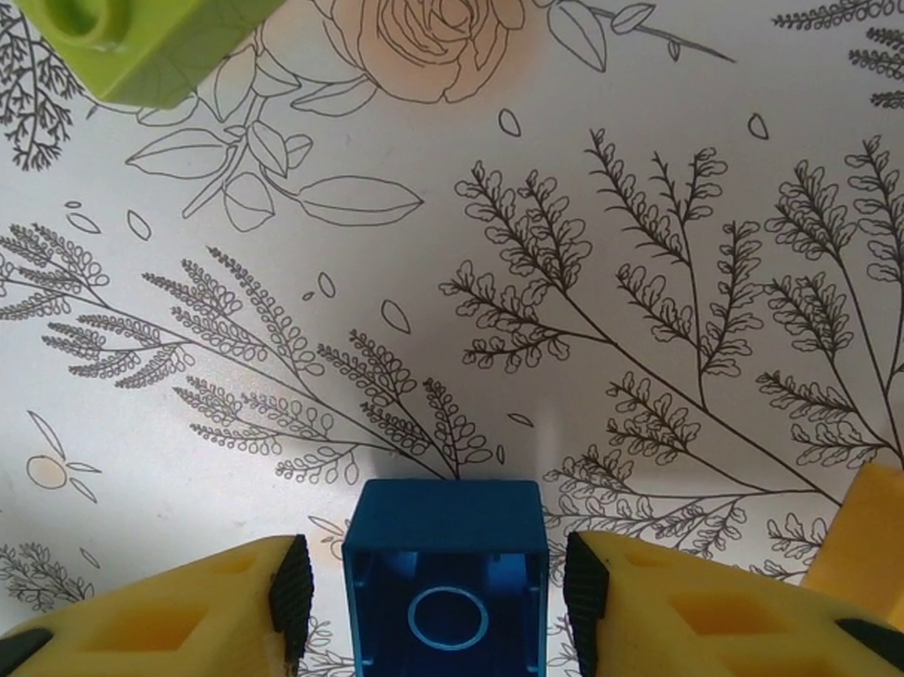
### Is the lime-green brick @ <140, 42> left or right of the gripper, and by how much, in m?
Left by 0.038 meters.

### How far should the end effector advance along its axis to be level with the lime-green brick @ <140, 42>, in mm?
Approximately 14 millimeters.

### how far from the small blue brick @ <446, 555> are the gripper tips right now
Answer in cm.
Approximately 0.3 centimeters.

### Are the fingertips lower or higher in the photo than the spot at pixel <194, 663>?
Higher.

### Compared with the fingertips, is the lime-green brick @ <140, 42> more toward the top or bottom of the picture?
Top.

